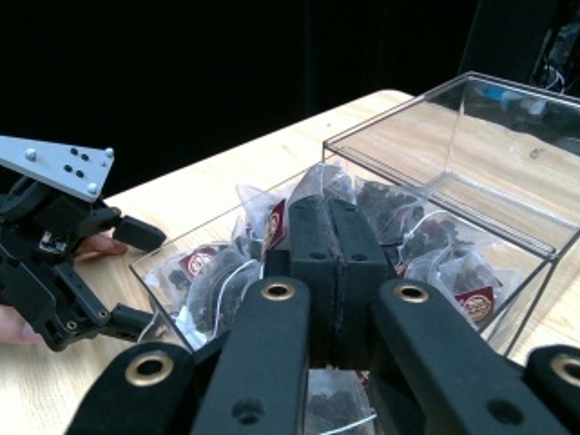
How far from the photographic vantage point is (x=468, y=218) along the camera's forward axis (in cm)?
20.8

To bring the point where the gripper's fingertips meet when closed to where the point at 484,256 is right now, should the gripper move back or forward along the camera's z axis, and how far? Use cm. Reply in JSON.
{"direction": "forward", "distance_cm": 9.1}

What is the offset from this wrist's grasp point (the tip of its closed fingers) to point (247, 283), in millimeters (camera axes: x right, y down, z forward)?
(-29, 26, 81)

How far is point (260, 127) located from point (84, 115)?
0.518 metres

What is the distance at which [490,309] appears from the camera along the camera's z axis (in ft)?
0.620

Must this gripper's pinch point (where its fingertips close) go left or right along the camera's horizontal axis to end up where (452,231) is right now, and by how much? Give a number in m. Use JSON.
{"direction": "right", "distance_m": 0.079}

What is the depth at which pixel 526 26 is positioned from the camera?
122.3 centimetres

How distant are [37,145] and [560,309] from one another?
0.365m

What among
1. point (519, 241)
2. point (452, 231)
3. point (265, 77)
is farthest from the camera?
point (265, 77)

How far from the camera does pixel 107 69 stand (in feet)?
2.848

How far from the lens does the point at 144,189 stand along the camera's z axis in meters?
0.430

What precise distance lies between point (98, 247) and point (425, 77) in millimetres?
1399

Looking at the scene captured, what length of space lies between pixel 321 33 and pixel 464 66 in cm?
53.2

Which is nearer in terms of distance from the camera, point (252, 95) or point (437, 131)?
point (437, 131)

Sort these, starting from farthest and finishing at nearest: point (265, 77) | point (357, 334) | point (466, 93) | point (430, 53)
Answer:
point (430, 53) > point (265, 77) > point (466, 93) > point (357, 334)

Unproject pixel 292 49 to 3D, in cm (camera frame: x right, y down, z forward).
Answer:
(0.8, -50.0, 117.1)

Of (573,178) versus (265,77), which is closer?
(573,178)

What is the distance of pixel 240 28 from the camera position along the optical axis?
1027mm

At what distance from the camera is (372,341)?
79 millimetres

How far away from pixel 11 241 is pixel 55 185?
54 millimetres

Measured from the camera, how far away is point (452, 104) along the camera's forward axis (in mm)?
361

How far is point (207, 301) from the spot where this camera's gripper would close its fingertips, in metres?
0.097

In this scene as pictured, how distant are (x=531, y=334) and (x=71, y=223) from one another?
31.5 centimetres

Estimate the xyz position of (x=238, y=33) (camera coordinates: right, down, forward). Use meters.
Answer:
(-0.136, -0.483, 1.030)

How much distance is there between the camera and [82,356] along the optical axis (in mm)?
275

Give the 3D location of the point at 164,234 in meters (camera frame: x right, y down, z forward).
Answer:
(-0.111, 0.015, 0.346)

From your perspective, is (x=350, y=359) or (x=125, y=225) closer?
(x=350, y=359)
